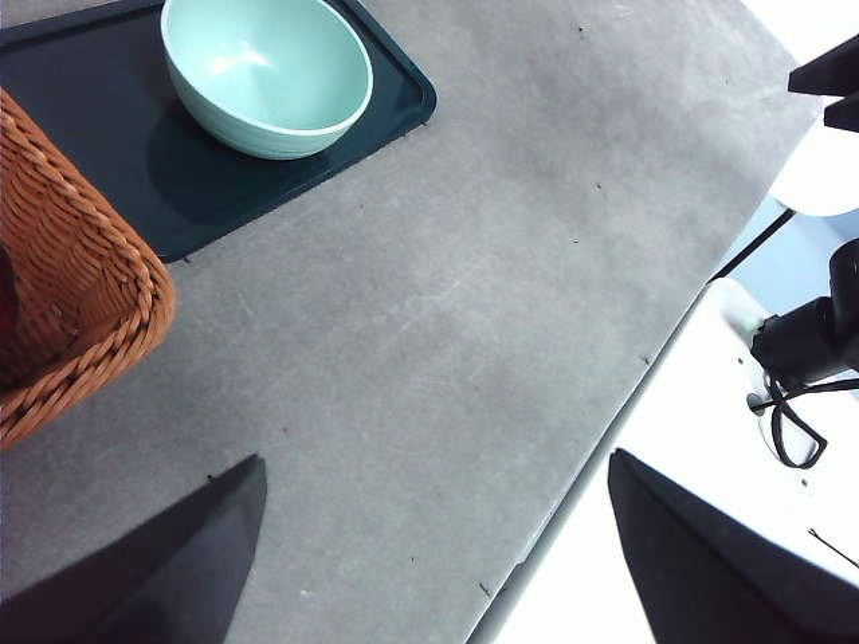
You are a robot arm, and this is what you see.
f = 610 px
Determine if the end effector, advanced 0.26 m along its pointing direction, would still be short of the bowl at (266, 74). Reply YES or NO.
YES.
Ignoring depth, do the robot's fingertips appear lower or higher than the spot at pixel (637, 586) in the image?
Higher.
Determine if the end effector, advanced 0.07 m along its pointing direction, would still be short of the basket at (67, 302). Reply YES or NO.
YES.
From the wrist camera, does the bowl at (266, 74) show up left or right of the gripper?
Left.
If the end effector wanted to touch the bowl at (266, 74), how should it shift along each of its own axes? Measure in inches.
Left: 4.6 in, up: 3.3 in, forward: 13.4 in.
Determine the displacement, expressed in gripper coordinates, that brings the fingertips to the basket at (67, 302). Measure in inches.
Left: 7.0 in, down: 0.8 in, forward: 6.7 in.
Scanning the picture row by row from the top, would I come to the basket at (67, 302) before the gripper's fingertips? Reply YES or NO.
YES.
